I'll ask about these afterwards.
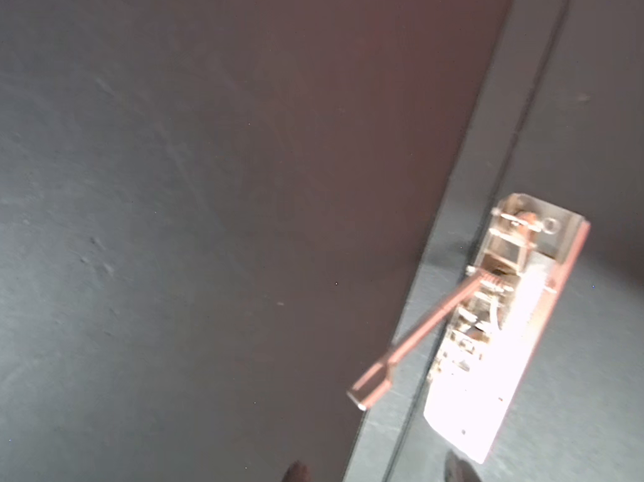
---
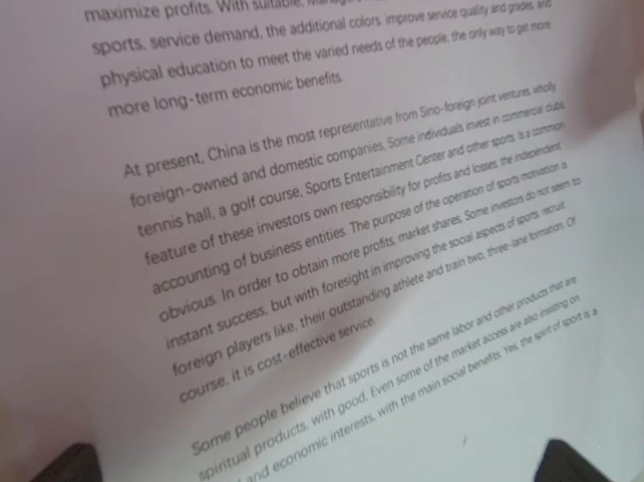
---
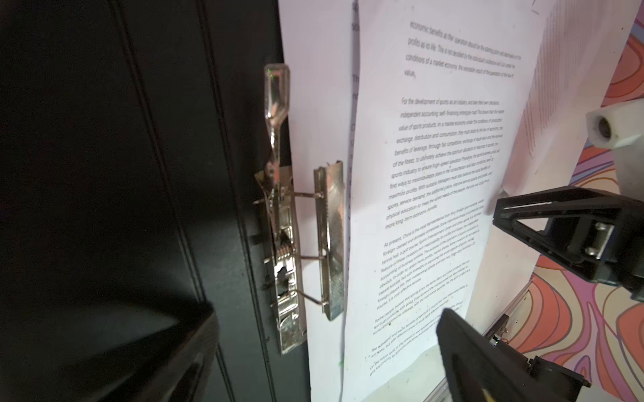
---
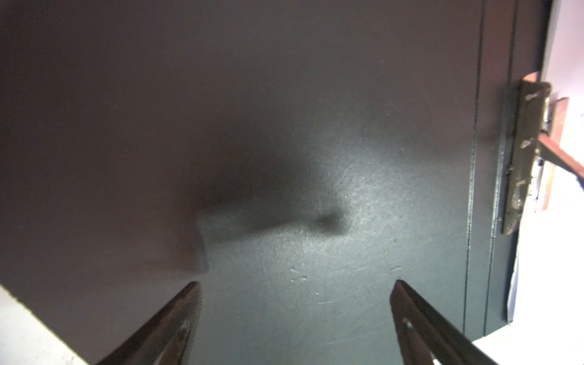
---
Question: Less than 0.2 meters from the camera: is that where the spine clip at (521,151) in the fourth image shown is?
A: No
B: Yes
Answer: B: Yes

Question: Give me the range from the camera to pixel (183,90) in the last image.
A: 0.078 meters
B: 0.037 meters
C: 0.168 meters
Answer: A: 0.078 meters

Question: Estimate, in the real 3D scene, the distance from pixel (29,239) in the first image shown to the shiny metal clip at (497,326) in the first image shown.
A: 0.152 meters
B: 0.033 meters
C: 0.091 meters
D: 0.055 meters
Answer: A: 0.152 meters

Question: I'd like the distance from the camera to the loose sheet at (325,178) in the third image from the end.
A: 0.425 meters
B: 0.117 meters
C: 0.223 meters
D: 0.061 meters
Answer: B: 0.117 meters

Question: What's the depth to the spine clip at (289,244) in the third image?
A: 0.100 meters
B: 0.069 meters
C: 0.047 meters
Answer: A: 0.100 meters

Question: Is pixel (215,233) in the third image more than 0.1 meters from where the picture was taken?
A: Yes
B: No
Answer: B: No

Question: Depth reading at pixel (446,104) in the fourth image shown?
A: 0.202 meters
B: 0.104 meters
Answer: B: 0.104 meters

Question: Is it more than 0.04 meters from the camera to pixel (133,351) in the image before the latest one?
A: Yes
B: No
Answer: A: Yes

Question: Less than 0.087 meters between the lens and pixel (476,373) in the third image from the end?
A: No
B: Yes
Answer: A: No

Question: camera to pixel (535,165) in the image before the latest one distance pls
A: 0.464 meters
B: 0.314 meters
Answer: B: 0.314 meters

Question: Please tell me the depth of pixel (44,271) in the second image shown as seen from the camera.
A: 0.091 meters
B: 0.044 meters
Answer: A: 0.091 meters

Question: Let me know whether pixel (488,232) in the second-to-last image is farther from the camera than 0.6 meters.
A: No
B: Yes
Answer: A: No

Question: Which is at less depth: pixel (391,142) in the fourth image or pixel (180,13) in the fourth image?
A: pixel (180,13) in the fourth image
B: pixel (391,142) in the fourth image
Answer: A: pixel (180,13) in the fourth image

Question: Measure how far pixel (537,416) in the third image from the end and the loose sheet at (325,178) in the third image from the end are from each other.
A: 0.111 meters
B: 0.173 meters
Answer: A: 0.111 meters

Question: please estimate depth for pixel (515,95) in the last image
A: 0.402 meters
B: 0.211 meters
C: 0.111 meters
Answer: C: 0.111 meters

